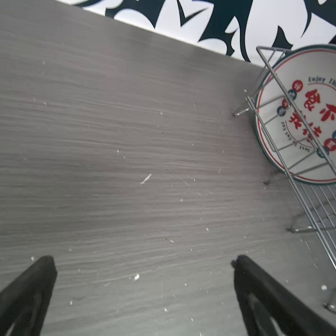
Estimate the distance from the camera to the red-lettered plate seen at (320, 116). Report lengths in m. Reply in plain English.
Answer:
Approximately 0.318 m.
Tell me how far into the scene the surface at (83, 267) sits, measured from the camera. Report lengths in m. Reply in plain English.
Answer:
It's 0.199 m away.
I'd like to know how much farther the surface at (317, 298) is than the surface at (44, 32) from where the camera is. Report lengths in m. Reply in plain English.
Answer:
Something like 0.050 m.
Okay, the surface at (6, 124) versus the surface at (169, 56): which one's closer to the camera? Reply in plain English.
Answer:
The surface at (6, 124), by the look of it.
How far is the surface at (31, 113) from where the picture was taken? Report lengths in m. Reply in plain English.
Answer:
Approximately 0.229 m.
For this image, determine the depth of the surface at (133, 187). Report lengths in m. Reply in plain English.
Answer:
Somewhere near 0.259 m.
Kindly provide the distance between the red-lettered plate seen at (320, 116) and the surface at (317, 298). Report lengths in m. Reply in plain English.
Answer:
It comes to 0.264 m.
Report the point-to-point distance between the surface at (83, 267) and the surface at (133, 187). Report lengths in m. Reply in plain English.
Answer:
Looks like 0.107 m.
